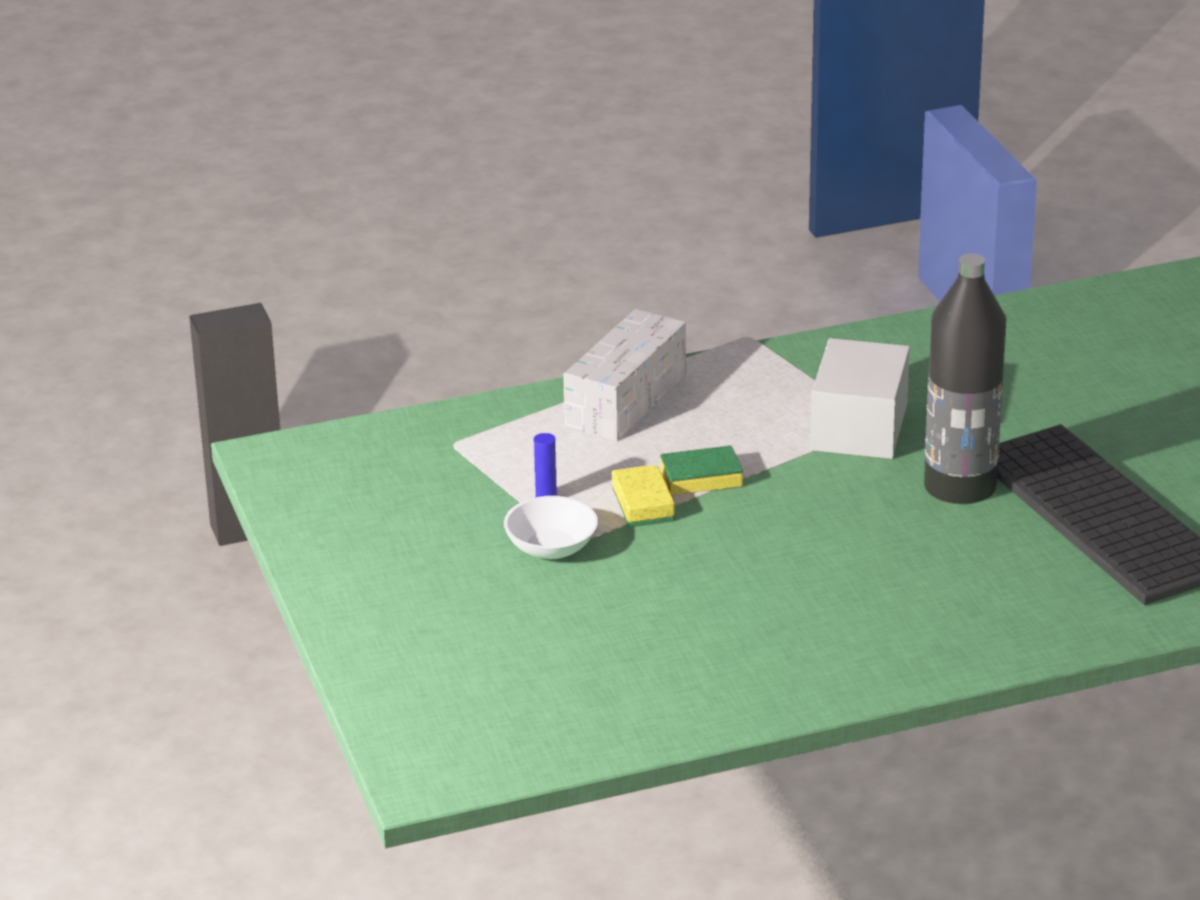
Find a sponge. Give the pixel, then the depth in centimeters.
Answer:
(701,469), 377.5 centimeters

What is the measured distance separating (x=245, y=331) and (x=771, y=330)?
1196 millimetres

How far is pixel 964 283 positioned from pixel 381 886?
1440mm

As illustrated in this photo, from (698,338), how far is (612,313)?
0.621 ft

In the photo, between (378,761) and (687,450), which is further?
(687,450)

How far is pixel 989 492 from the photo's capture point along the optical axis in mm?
3756

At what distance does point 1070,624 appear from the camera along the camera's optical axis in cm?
353.6

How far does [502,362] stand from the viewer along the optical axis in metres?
5.795

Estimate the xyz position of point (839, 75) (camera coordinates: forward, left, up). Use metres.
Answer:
(6.003, -0.461, 0.721)

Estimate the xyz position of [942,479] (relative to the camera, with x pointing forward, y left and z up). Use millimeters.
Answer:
(3740, -411, -35)

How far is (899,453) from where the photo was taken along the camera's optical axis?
3847mm

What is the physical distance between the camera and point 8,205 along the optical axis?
635.8 cm

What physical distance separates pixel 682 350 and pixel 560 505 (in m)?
0.366

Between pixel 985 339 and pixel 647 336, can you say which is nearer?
pixel 985 339

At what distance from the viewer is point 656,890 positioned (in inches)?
177.96

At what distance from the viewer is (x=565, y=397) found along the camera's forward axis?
12.746 ft

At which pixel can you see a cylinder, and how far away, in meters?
[545,465], 3.731 meters

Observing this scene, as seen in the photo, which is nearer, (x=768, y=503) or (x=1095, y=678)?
(x=1095, y=678)

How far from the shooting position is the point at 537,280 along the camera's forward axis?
605.6 cm
